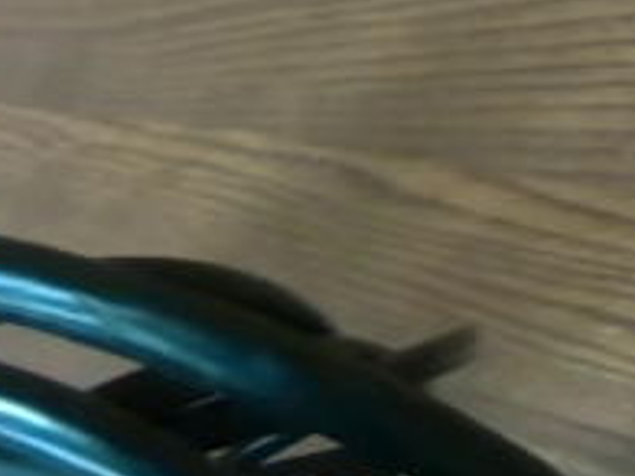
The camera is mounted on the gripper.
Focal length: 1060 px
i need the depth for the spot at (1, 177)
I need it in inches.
22.5
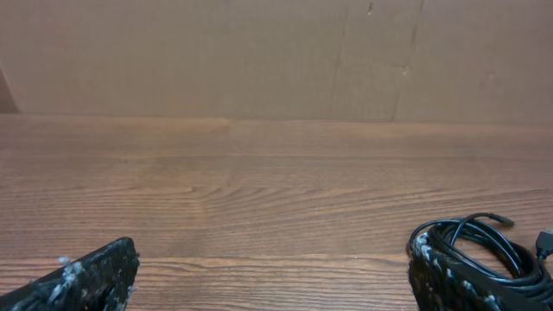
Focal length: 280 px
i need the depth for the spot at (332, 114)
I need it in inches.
24.9
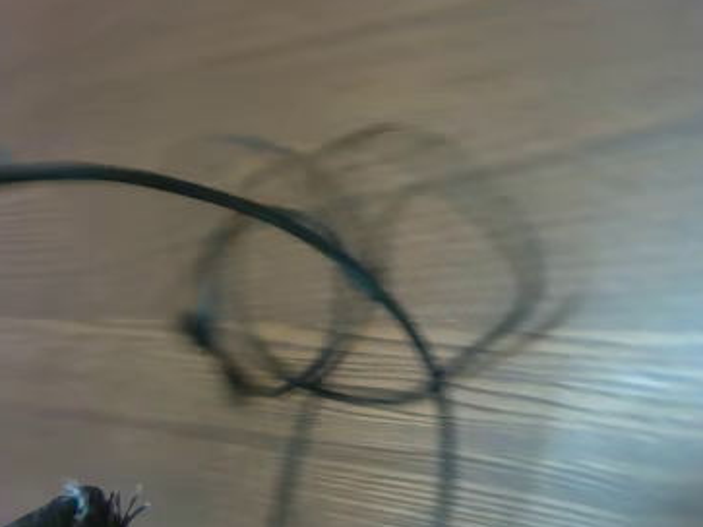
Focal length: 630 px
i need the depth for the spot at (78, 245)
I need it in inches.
22.0
